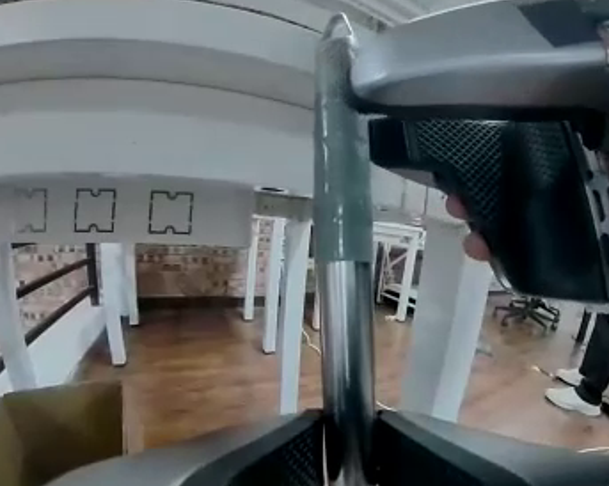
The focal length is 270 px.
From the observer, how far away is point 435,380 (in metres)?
0.205

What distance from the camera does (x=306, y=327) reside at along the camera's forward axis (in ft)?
5.477

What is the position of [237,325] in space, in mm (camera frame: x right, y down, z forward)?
(-430, 503, 1614)

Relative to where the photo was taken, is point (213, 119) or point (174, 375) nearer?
point (213, 119)

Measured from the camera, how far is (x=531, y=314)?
203.1cm

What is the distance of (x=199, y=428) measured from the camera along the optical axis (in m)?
0.723

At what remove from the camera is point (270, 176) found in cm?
14.7

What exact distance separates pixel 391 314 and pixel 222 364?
1.447 meters

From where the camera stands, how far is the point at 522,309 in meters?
2.093

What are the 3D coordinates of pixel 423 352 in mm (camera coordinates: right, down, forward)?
(111, 102, 220)

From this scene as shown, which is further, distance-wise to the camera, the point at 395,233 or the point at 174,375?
the point at 395,233

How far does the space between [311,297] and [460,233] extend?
6.596 ft

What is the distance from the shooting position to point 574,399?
0.747 metres

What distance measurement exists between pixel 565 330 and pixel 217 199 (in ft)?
10.202

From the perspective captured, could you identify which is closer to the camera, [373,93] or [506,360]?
[373,93]

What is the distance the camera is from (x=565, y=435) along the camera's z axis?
21.69 inches

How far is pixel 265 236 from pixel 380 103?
1.952 m
